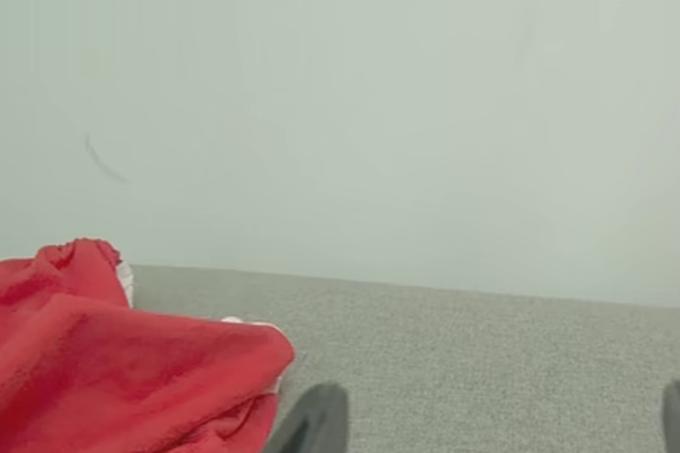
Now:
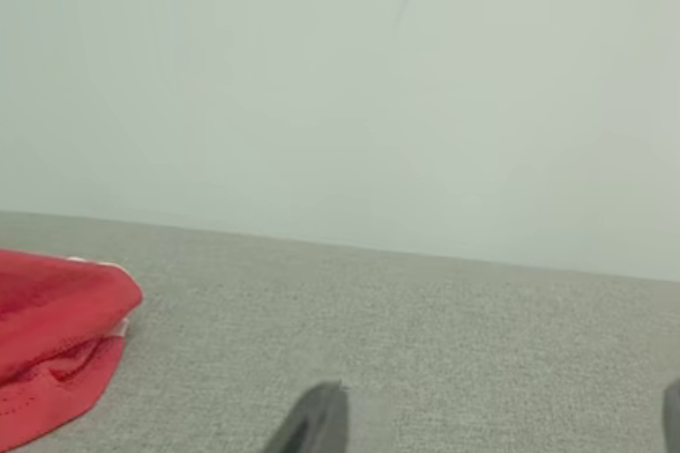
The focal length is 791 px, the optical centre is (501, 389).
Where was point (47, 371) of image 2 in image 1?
[213, 431]
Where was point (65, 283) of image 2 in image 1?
[227, 345]
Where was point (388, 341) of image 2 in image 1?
[531, 394]
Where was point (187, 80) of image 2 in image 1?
[314, 133]
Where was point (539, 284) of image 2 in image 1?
[674, 328]
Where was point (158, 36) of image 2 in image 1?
[287, 92]
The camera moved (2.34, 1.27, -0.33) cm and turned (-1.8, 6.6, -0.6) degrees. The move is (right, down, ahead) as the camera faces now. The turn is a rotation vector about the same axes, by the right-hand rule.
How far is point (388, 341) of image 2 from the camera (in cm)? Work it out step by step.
Match in image 1: (531, 394)
Lens distortion: small
Without the rotation = (531, 394) rotated by (1.8, -6.6, 0.6) degrees = (440, 369)
Shift in x = 440 − 388 = 52 px
Pixels from centre = 440 − 501 = -61 px
Depth = (focal length × move right − pixels from centre × move ahead) / shift = (791 × 2.34 − (-61) × (-0.33)) / 52 = (1850.94 − 20.13) / 52 = 1830.81 / 52 = 35.2 cm
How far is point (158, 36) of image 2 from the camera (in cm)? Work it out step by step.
Match in image 1: (287, 92)
Lens distortion: too large to triangulate
Estimated depth ≈ 55.1 cm
